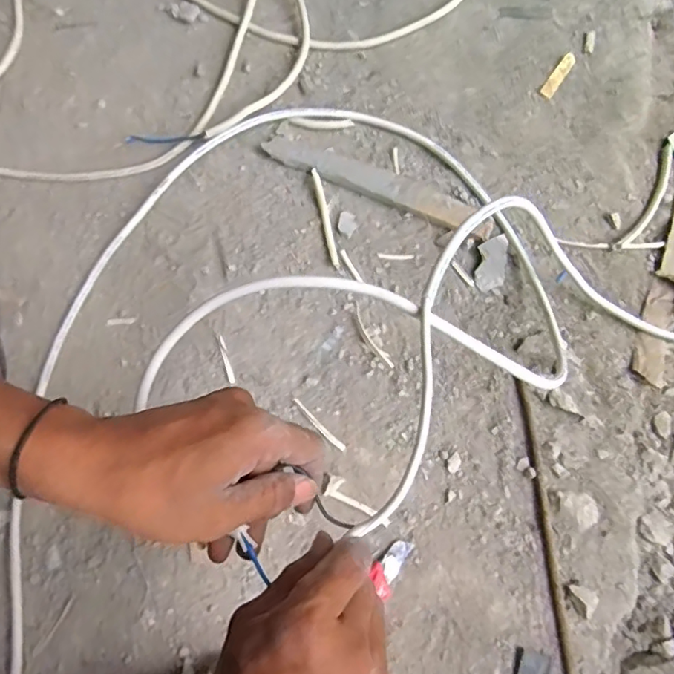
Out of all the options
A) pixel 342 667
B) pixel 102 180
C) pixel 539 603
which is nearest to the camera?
pixel 342 667

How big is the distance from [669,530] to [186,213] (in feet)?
1.99

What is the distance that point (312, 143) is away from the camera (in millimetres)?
608

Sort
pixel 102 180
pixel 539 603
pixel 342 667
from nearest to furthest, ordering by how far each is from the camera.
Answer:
pixel 342 667, pixel 539 603, pixel 102 180

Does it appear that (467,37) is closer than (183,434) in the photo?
No

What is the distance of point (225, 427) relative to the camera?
0.28m

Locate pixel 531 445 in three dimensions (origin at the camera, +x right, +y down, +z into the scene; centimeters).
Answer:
(19.9, 11.0, 55.2)

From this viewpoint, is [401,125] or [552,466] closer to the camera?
[552,466]

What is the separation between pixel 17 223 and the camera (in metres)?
0.58

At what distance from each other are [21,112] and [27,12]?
5.03 inches

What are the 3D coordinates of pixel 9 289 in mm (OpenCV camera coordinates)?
(-346, -50, 570)

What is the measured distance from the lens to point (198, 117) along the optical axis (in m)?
0.61

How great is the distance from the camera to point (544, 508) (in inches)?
21.21

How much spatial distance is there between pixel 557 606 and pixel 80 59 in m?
0.79

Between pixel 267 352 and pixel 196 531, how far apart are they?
0.989 feet

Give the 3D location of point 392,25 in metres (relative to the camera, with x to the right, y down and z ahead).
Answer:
(0.065, -0.368, 0.638)

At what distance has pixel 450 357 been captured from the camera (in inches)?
22.24

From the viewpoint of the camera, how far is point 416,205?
593mm

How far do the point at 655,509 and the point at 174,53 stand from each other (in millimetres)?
730

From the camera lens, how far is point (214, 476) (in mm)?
272

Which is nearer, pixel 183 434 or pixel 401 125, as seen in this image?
pixel 183 434

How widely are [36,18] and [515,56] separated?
559mm

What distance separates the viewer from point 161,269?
0.58 m
